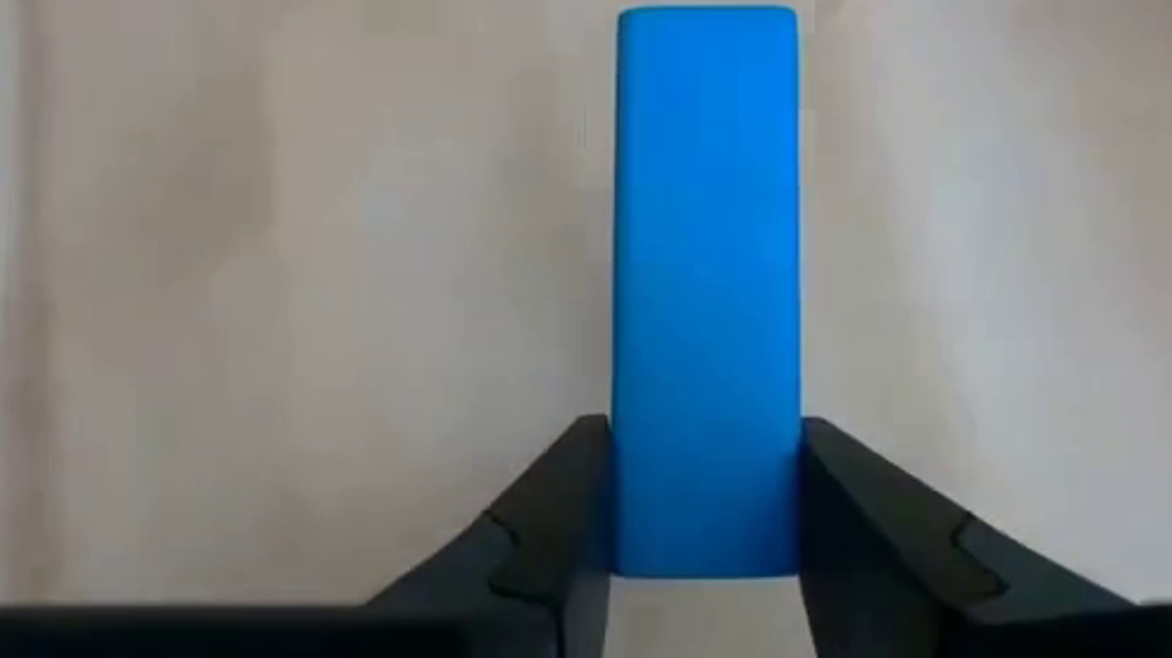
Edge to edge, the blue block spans twenty-three millimetres.
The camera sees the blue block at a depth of ninety-nine millimetres.
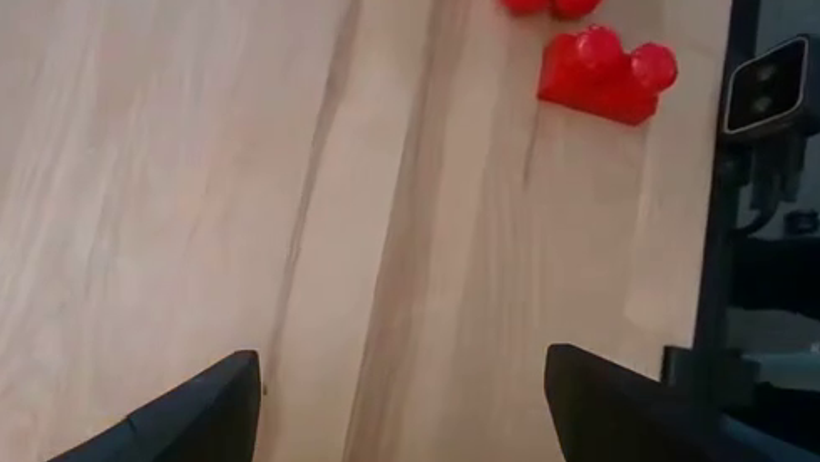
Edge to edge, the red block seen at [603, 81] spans forty-one millimetres.
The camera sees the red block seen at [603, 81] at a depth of two hundred eighty-five millimetres.
